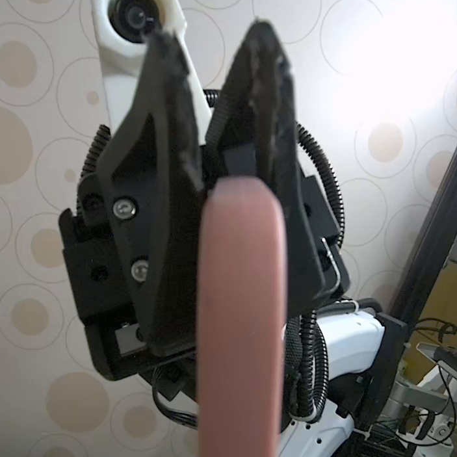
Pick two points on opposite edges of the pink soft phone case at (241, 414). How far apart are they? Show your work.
Real span ≈ 1.1 cm
Opposite edges: (199, 413), (278, 415)
Apparent span = sqrt((278 - 199)^2 + (415 - 413)^2) = 79 px
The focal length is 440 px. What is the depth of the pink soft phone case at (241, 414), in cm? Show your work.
Depth = focal length * real span / apparent span = 440 * 1.1 / 79 = 6.1 cm
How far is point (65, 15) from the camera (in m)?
0.624
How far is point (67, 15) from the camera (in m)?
0.624
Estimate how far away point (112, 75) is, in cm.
18.1
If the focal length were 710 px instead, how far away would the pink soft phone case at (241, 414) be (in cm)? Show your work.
Depth = focal length * real span / apparent span = 710 * 1.1 / 79 = 9.9 cm
